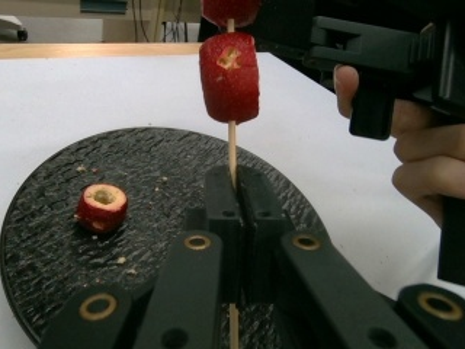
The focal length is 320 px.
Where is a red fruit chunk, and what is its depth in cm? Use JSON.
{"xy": [228, 66], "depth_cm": 8.5}
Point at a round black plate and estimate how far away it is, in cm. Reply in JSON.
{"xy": [151, 160], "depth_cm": 25.6}
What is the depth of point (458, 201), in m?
0.117
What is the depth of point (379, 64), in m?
0.139
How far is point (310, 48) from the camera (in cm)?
13.9
